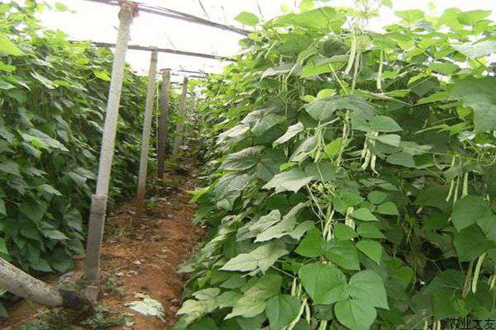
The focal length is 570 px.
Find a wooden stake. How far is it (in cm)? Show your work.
Position in the image: (107, 150)
Endpoints: (89, 281), (126, 4)
Size in the image = sqrt((126 - 89)^2 + (281 - 4)^2) = 279 px
True size: about 201.9 cm
Depth = focal length * true size / size in the image = 570 * 201.9 / 279 = 412.5 cm
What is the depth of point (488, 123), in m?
2.304
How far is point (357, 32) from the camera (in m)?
2.708
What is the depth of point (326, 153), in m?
2.590
